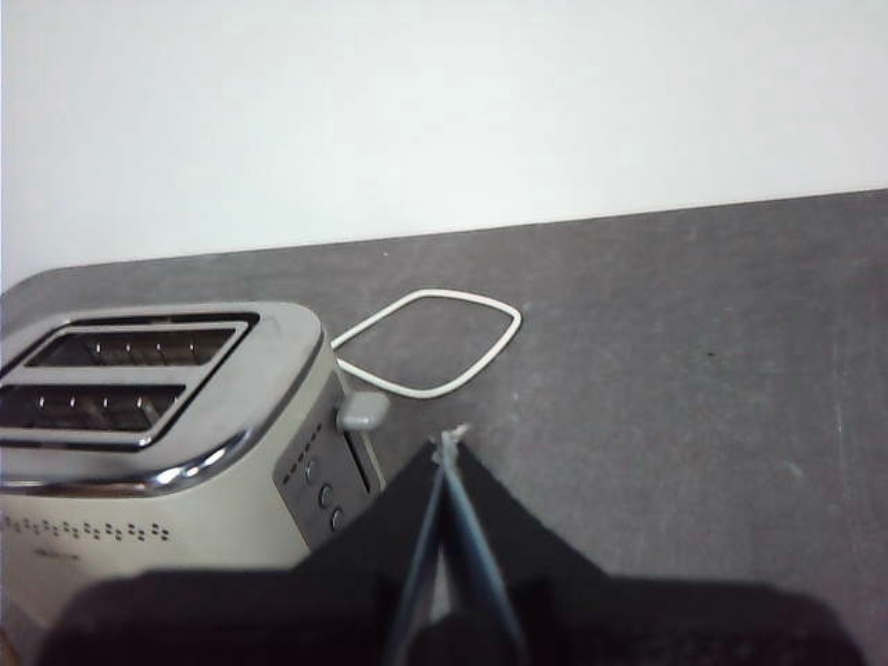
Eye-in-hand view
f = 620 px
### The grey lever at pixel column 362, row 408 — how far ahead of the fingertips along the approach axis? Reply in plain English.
Along where the gripper points, the separation between its tips and the grey lever at pixel column 362, row 408 is 20.7 cm.

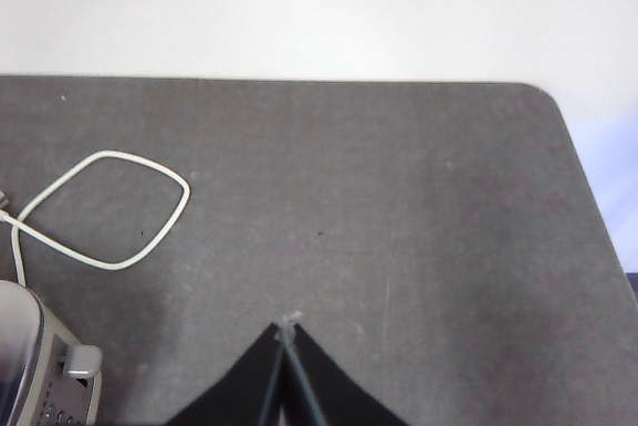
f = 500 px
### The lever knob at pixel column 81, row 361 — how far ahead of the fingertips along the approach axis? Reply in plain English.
Along where the gripper points, the separation between its tips and the lever knob at pixel column 81, row 361 is 22.7 cm.

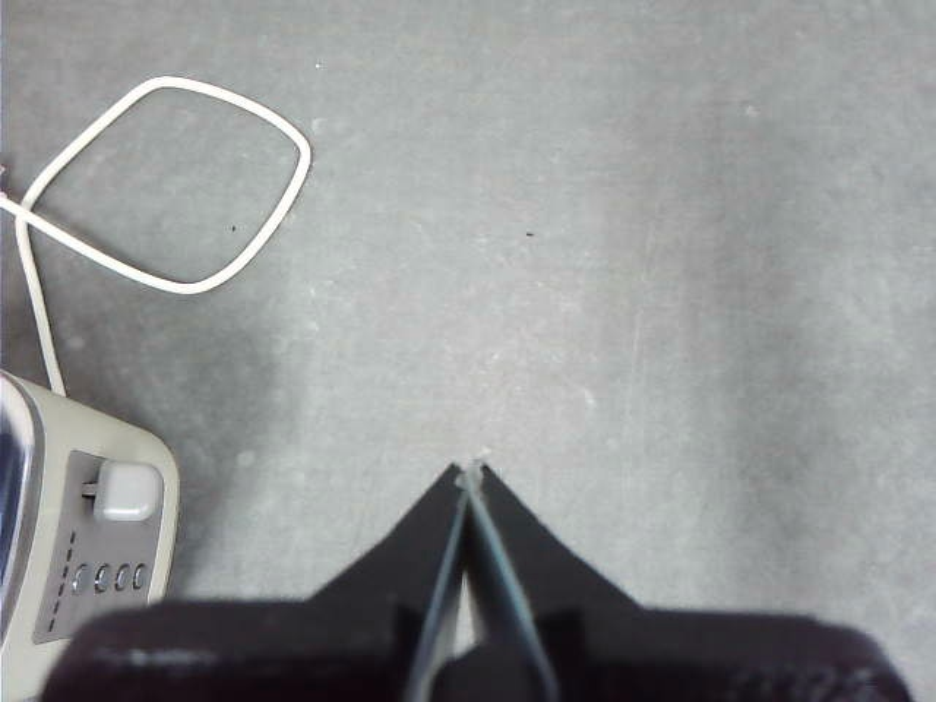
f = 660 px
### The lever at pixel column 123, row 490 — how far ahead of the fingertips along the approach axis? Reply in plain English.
Along where the gripper points, the separation between its tips and the lever at pixel column 123, row 490 is 15.0 cm.

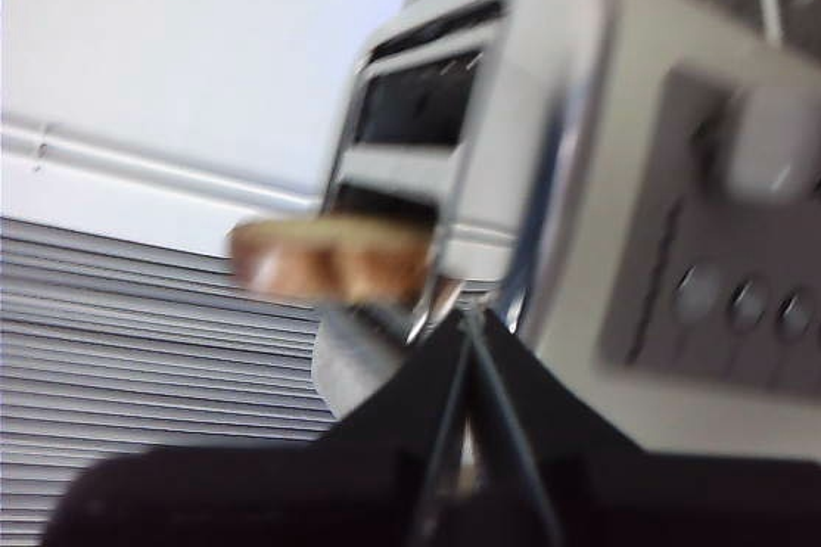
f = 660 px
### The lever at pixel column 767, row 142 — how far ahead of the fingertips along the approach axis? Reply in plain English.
Along where the gripper points, the separation between its tips and the lever at pixel column 767, row 142 is 5.3 cm.

